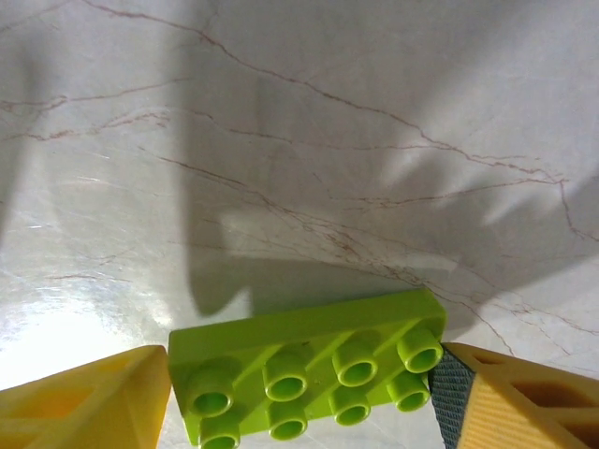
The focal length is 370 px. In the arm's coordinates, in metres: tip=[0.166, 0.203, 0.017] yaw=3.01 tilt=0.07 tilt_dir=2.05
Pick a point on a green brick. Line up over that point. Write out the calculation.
Green brick: at (309, 369)
Where the gripper would land: (301, 364)
Gap right in the picture: about 0.001 m
Gap up in the picture: about 0.006 m
Picture right, in the arm's axes = (cos(yaw), sin(yaw)) = (cos(3.01), sin(3.01)) = (-0.991, 0.131)
Picture up, in the arm's axes = (-sin(yaw), cos(yaw)) = (-0.131, -0.991)
Move = gap right * picture right + gap up * picture up = 0.001 * (-0.991, 0.131) + 0.006 * (-0.131, -0.991) = (-0.002, -0.006) m
Goal = tip + move = (0.166, 0.203) + (-0.002, -0.006) = (0.164, 0.197) m
Length of the move = sqrt((-0.002)^2 + (-0.006)^2) = 0.006 m
Lined up before the move (within 0.02 m)? 0.006 < 0.02, so yes
